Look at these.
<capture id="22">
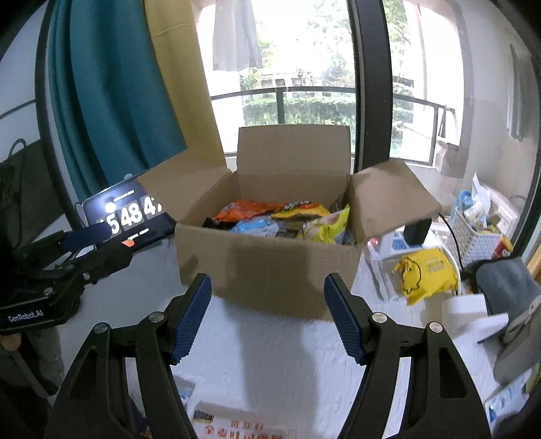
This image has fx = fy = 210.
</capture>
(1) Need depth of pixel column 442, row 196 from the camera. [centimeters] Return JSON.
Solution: {"result_cm": 153.4}
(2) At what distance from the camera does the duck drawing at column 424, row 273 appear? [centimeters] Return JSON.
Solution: {"result_cm": 23.8}
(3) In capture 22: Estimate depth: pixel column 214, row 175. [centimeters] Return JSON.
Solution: {"result_cm": 42.6}
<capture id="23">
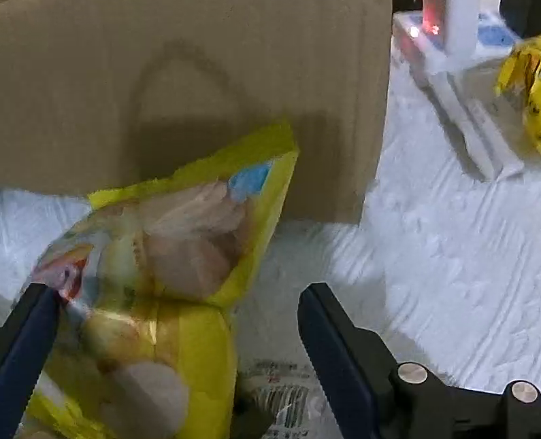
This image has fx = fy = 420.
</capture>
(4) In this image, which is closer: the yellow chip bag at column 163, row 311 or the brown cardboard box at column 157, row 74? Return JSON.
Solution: {"result": "yellow chip bag"}
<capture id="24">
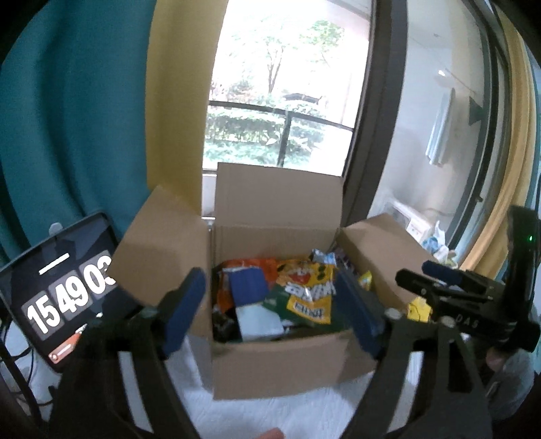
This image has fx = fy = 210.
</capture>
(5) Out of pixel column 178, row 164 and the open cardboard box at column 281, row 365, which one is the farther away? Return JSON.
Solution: {"result": "pixel column 178, row 164"}
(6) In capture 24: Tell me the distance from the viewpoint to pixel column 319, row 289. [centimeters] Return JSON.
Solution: {"result_cm": 27.9}
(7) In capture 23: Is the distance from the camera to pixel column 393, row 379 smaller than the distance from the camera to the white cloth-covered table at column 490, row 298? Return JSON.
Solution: {"result": true}
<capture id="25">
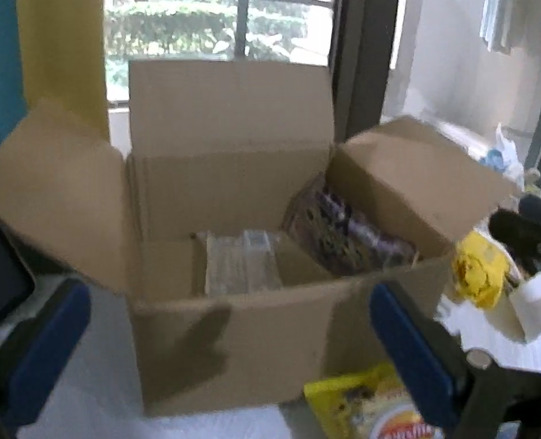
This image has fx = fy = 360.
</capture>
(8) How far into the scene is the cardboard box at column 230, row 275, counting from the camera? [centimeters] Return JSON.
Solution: {"result_cm": 37.1}
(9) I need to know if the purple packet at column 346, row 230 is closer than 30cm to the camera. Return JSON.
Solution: {"result": false}
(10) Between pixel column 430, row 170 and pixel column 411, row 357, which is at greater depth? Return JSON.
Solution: {"result": "pixel column 430, row 170"}
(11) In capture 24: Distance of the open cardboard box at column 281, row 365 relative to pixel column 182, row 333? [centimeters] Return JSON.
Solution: {"result_cm": 15.4}
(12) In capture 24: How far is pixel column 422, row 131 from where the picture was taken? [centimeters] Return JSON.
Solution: {"result_cm": 124.1}
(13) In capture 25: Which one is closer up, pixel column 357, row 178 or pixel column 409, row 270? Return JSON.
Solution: {"result": "pixel column 409, row 270"}
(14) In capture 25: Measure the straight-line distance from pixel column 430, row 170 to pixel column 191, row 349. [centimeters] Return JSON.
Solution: {"result_cm": 30.7}
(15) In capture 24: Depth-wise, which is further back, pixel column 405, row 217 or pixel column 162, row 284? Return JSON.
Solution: {"result": "pixel column 405, row 217"}
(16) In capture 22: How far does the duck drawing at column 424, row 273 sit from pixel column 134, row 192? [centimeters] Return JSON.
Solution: {"result_cm": 60.8}
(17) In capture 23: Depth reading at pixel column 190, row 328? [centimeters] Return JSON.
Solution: {"result_cm": 10.1}
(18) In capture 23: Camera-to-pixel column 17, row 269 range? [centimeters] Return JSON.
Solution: {"result_cm": 20.5}
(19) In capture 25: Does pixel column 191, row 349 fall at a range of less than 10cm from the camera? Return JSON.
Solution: {"result": false}
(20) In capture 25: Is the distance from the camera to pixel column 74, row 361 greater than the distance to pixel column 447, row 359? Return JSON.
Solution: {"result": true}
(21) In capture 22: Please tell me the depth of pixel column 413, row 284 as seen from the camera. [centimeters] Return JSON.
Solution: {"result_cm": 24.1}
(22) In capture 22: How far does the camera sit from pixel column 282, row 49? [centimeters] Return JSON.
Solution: {"result_cm": 129.4}
